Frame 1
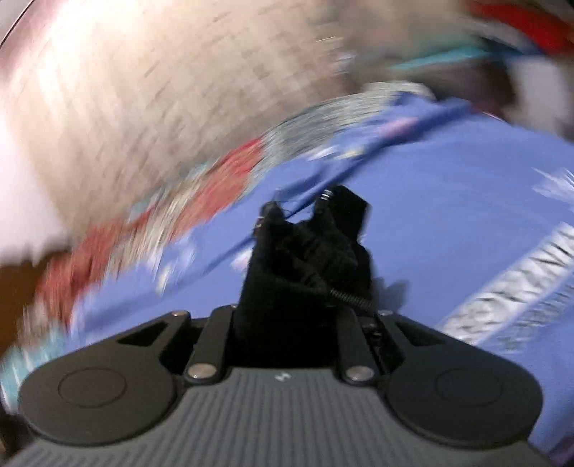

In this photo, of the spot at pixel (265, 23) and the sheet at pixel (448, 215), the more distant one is the spot at pixel (265, 23).
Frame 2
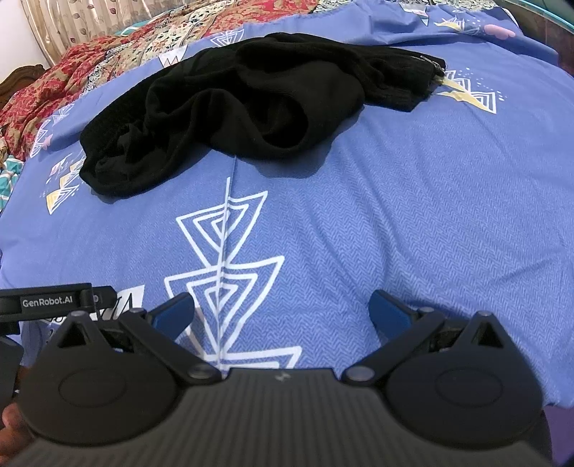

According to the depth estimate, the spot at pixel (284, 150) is 17.2 cm from the camera.
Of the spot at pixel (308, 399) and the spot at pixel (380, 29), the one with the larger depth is the spot at pixel (380, 29).
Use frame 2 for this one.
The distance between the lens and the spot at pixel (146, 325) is 7.0 cm.
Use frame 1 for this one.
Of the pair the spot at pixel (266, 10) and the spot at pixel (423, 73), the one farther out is the spot at pixel (266, 10).
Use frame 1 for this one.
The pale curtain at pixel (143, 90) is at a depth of 115.1 cm.
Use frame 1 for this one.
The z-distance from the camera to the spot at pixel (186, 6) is 98.6 cm.
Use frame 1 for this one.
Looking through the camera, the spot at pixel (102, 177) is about 131.0 cm away.
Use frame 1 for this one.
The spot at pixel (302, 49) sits 114.1 cm from the camera.
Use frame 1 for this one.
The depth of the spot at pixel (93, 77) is 106.4 cm.
